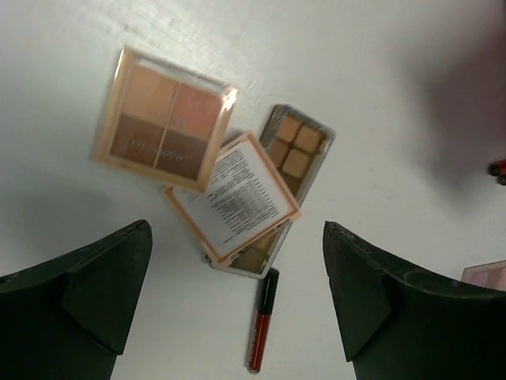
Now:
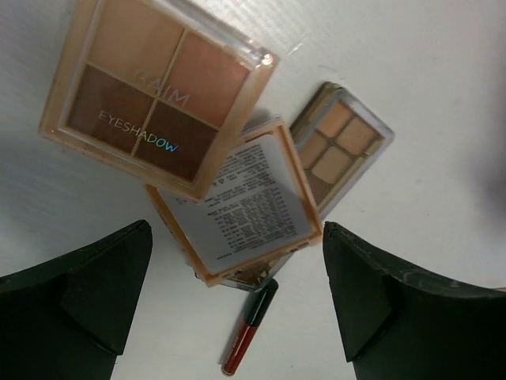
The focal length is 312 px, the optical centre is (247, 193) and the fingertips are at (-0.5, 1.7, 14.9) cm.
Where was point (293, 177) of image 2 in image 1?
[267, 170]
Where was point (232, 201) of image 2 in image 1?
[226, 194]
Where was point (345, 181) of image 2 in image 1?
[310, 174]
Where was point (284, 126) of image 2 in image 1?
[252, 134]
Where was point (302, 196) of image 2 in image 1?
[276, 183]
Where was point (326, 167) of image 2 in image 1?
[292, 164]
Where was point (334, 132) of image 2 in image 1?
[290, 138]
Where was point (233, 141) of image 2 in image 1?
[219, 149]
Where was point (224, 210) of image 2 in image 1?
[222, 201]
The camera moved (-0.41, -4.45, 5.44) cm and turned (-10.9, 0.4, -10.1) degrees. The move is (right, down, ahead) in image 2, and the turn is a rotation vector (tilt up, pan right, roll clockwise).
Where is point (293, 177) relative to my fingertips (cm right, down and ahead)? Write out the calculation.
Same point in image 1: (267, 170)
Lens distortion: small
Corrected for the turn = (267, 170) rotated by (10.9, -0.4, 10.1) degrees = (275, 113)
Disparity in y = 113 − 177 = -64 px
Pixels from centre = 113 − 193 = -80 px
Depth = (focal length × move down − pixels from centre × move ahead) ÷ disparity = (312 × (-4.45) − (-80) × 5.44) ÷ (-64) = (-1388.4 − (-435.2)) ÷ (-64) = -953.2 ÷ (-64) = 14.9 cm
Right of the camera = (x − centre x) × depth ÷ focal length = (293 − 247) × 14.9 ÷ 312 = 2.2 cm
Down from the camera = (y − centre y) × depth ÷ focal length = (177 − 193) × 14.9 ÷ 312 = -0.8 cm
From the fingertips = (right, down, depth) − fingertips = (2.2, -0.8, 14.9) − (-0.5, 1.7, 14.9) = (2.7, -2.5, 0.0) cm
Between the fingers? no
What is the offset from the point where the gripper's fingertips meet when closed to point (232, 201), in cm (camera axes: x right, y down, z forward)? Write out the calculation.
Same point in image 1: (226, 194)
Lens distortion: small
Corrected for the turn = (226, 194) rotated by (10.9, -0.4, 10.1) degrees = (229, 130)
Disparity in y = 130 − 201 = -71 px
Pixels from centre = 130 − 193 = -63 px
Depth = (focal length × move down − pixels from centre × move ahead) ÷ disparity = (312 × (-4.45) − (-63) × 5.44) ÷ (-71) = (-1388.4 − (-342.72)) ÷ (-71) = -1045.68 ÷ (-71) = 14.7 cm
Right of the camera = (x − centre x) × depth ÷ focal length = (232 − 247) × 14.7 ÷ 312 = -0.7 cm
Down from the camera = (y − centre y) × depth ÷ focal length = (201 − 193) × 14.7 ÷ 312 = 0.4 cm
From the fingertips = (right, down, depth) − fingertips = (-0.7, 0.4, 14.7) − (-0.5, 1.7, 14.9) = (-0.2, -1.3, -0.2) cm
Between the fingers? maybe
